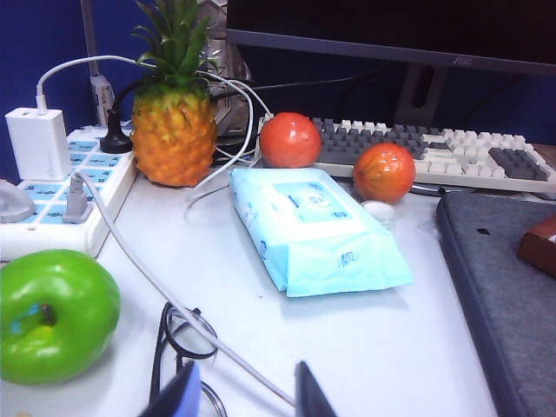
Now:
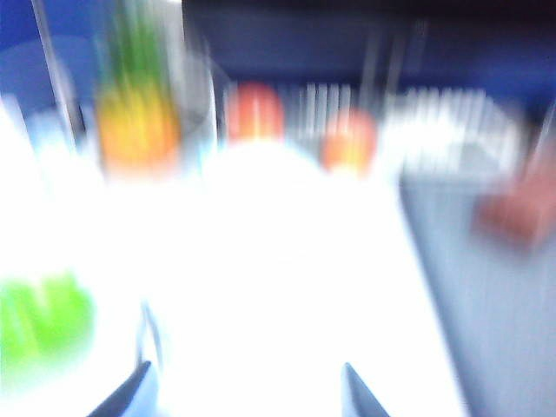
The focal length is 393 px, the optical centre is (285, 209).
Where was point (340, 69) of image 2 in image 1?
[375, 106]
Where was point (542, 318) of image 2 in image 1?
out of view
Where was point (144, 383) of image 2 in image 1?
on the gripper
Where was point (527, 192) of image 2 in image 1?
out of view
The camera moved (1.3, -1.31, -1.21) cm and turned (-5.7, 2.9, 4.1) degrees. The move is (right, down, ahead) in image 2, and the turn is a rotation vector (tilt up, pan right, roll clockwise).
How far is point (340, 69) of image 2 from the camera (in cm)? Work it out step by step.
In image 1: (375, 106)
Lens distortion: small
Without the rotation = (375, 106) rotated by (5.7, -2.9, -4.1) degrees = (348, 59)
Parallax in y = 59 - 69 = -10 px
Pixels from centre = 59 - 209 = -150 px
Depth = (focal length * move down - pixels from centre * move ahead) / parallax = (393 * (-1.31) - (-150) * (-1.21)) / (-10) = (-514.83 - 181.5) / (-10) = -696.33 / (-10) = 69.6 cm
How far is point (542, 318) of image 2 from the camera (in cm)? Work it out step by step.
In image 1: out of view, so can't triangulate
Estimated depth ≈ 30.4 cm
